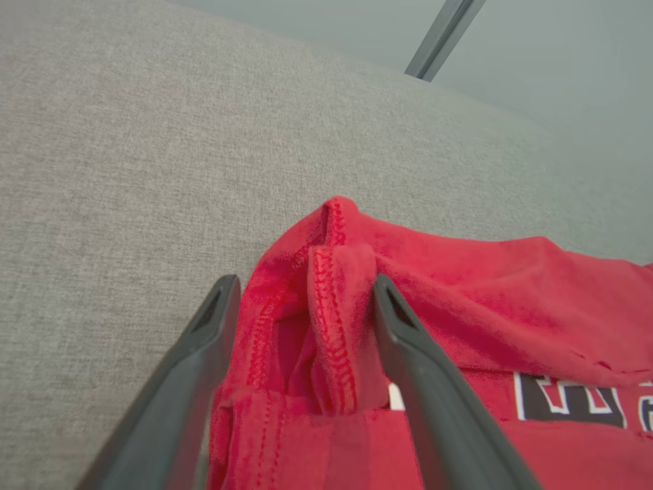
which farther the spot at (649, 222) vs the spot at (209, 58): the spot at (649, 222)
nearer the camera, the spot at (112, 284) or the spot at (90, 73): the spot at (112, 284)
lens-to-spot at (534, 371) distance: 16.1cm
